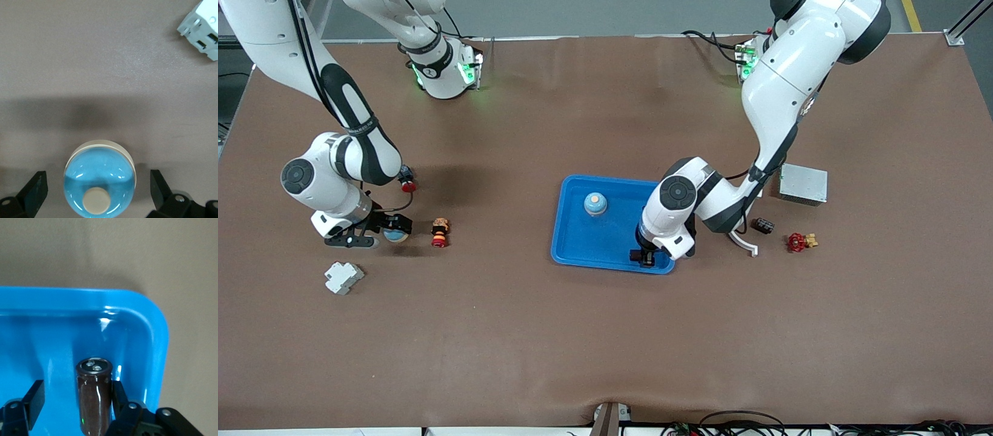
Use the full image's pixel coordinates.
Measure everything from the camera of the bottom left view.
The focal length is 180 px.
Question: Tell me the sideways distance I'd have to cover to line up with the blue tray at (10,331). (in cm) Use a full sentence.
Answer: The left/right gap between the gripper fingers and the blue tray at (10,331) measures 5.5 centimetres left.

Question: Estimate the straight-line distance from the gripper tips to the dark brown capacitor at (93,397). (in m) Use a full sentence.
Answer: The dark brown capacitor at (93,397) is located 0.033 metres from the end effector's fingertips.

